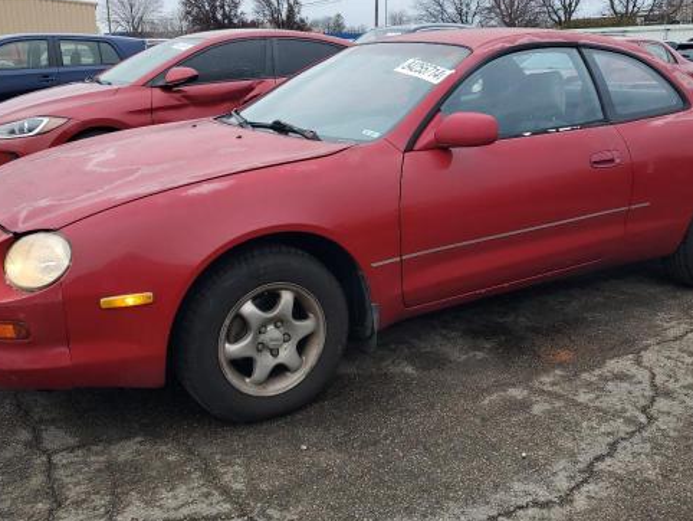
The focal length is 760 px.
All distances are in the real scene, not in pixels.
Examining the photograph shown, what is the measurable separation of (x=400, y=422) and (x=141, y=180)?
1.33 metres

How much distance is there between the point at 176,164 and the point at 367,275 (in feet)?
2.83

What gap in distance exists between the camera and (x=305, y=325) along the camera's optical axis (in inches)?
114

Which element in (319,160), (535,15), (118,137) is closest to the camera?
(319,160)

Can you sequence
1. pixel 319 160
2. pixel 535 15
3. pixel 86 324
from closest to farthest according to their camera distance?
pixel 86 324, pixel 319 160, pixel 535 15

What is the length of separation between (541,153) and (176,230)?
1.77 meters

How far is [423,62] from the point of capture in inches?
139

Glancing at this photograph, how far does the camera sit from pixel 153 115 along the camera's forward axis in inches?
252

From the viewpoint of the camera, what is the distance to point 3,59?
31.6ft

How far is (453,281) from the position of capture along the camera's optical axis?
3297mm

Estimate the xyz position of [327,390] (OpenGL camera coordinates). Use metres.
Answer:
(-0.08, -0.55, -3.20)

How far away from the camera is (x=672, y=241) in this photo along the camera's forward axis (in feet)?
13.6

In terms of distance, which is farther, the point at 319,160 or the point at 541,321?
the point at 541,321

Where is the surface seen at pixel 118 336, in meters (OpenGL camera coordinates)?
(-0.77, -0.25, -2.57)

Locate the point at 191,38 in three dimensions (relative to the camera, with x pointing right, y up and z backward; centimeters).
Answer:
(-144, 206, -704)

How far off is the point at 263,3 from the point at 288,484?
71.5 meters

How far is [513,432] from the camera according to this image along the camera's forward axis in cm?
284

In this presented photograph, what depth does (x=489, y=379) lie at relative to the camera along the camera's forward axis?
329 centimetres

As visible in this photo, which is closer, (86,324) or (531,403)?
(86,324)

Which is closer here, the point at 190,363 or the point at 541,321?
the point at 190,363

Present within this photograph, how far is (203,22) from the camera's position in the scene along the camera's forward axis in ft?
219

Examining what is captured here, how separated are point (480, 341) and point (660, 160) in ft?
4.39

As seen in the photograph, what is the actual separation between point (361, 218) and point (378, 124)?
20.7 inches
